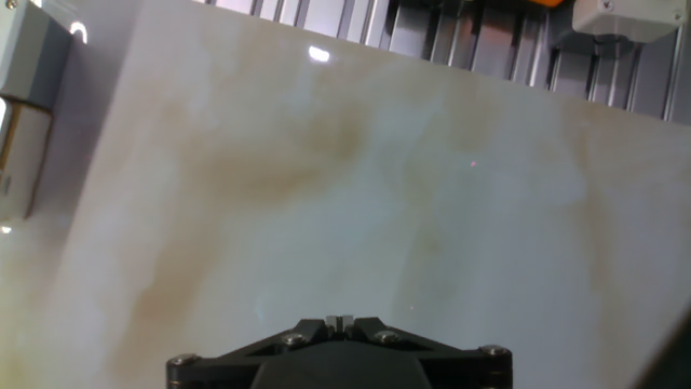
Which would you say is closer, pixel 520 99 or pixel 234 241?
pixel 234 241

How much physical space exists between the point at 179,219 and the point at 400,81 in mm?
226

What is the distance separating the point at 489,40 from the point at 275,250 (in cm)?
27.1

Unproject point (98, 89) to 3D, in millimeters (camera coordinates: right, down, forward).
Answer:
(-209, -84, 410)

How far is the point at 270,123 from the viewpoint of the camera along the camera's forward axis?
0.423m

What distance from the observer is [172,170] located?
1.355 ft

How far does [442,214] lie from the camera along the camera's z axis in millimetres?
434

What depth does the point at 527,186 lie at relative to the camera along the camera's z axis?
443 mm

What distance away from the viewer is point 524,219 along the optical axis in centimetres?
44.1

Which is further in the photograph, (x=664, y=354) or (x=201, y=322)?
(x=664, y=354)

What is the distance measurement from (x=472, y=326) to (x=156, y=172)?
11.96 inches

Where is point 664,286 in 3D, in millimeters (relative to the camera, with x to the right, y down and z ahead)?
(291, 89, 451)

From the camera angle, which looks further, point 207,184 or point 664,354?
point 664,354

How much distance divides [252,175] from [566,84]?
299 mm

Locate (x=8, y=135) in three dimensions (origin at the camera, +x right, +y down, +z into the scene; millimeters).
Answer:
(-246, -39, 352)

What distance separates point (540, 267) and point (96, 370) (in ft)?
1.272

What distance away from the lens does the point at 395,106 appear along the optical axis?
0.435 metres

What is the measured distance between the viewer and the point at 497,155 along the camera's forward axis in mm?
442

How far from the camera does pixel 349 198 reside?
0.426 meters

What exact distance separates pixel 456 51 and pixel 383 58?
0.223 feet

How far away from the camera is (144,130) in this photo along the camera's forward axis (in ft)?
1.353
